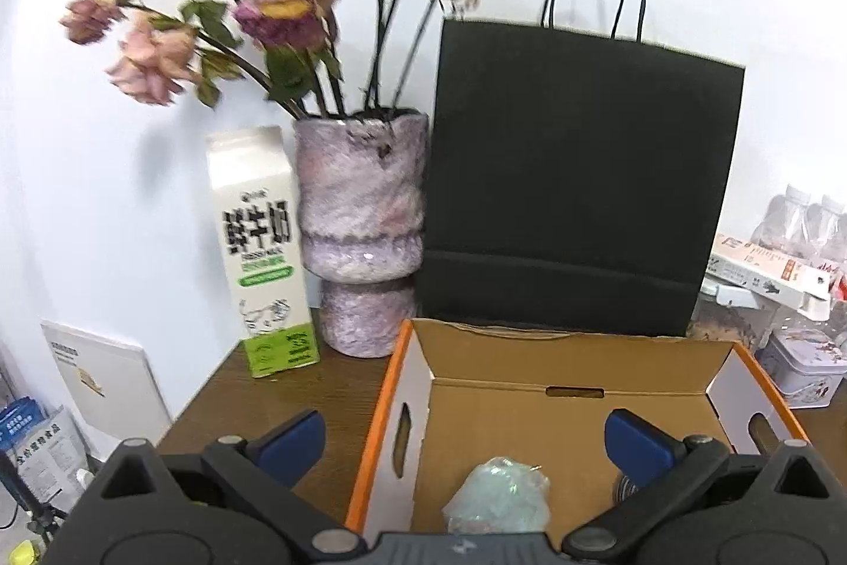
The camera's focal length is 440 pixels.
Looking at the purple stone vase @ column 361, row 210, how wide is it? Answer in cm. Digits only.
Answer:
10.7
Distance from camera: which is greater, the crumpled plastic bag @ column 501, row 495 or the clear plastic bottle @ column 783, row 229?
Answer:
clear plastic bottle
